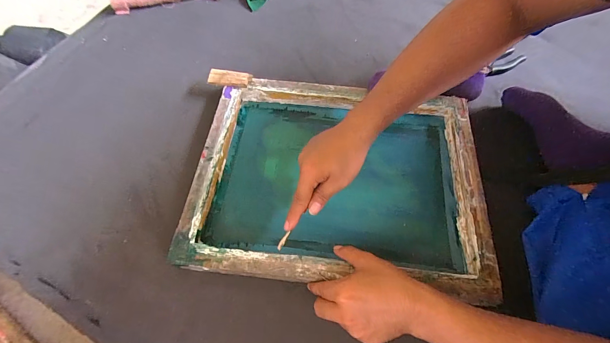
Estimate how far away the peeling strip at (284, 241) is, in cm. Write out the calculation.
Edges: (288, 230), (278, 250)
Actual span ≈ 3.1 cm
Apparent span = sqrt((288 - 278)^2 + (250 - 230)^2) = 22 px
Focal length ≈ 290 px
Depth = focal length * actual span / apparent span = 290 * 3.1 / 22 = 40.9 cm
